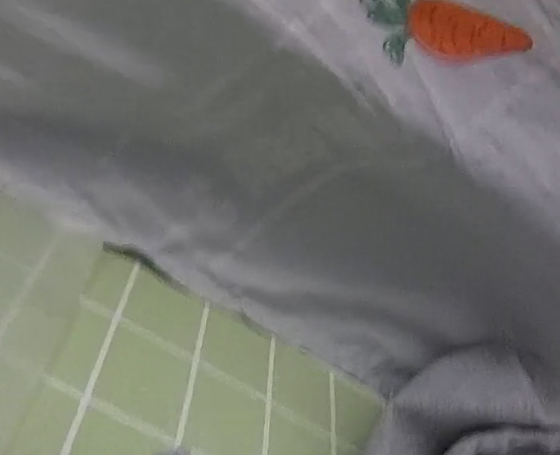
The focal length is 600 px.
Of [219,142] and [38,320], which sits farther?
[219,142]

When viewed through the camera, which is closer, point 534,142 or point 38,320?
point 38,320

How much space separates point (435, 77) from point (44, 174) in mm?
176

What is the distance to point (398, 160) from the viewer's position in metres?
0.257

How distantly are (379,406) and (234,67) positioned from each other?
7.03 inches

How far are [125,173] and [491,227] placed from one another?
170mm

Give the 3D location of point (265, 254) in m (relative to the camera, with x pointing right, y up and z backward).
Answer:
(-0.007, -0.013, -0.286)

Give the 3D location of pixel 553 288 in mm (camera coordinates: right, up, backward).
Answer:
(143, -23, -284)

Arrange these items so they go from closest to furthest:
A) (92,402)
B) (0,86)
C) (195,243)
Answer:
(92,402) < (0,86) < (195,243)

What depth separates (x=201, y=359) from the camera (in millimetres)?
235

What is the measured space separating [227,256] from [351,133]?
8.6 centimetres

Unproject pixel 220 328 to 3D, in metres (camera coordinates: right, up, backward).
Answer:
(-0.026, -0.045, -0.261)

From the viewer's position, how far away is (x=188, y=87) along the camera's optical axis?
24.2 centimetres

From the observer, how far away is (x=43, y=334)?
193 mm

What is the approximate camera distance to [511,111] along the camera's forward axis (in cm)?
24.5

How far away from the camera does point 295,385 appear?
263 millimetres

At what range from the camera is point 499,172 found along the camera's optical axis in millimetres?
257

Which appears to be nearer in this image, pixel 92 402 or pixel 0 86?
pixel 92 402

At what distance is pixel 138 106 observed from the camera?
0.246m

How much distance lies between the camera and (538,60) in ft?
0.775

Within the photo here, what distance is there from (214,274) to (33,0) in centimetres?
15.1

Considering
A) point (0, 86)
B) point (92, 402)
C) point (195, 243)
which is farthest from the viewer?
point (195, 243)

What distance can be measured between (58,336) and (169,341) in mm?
50
